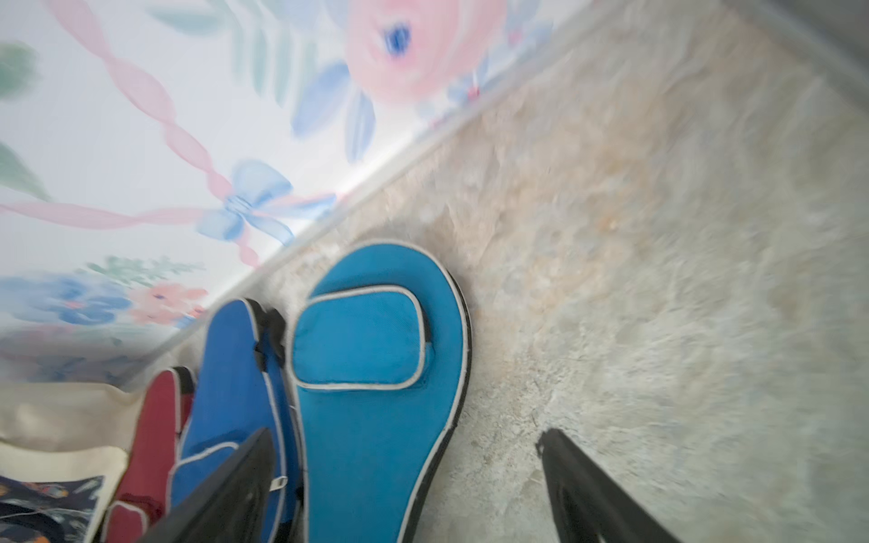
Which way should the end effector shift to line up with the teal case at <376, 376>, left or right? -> Left.
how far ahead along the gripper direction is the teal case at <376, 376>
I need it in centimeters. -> Around 11.4 centimeters.
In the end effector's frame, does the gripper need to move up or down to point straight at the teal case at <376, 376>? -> Down.
